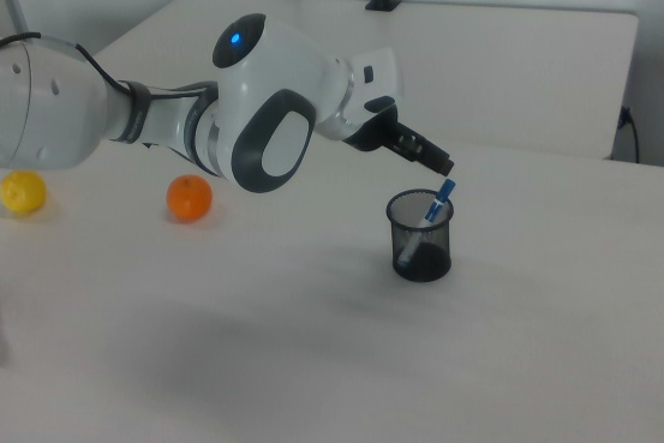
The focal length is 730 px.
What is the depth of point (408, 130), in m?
0.89
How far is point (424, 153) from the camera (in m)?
0.85
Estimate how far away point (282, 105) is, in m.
0.73
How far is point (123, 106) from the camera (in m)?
0.76
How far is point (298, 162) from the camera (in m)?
0.77
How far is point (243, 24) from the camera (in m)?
0.74
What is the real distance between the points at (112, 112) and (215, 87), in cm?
13.8
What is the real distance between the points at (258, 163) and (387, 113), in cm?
19.3
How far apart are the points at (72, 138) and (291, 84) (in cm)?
23.7
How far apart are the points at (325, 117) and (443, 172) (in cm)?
21.6
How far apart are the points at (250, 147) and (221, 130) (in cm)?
4.0
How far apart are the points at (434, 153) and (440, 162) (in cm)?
2.5
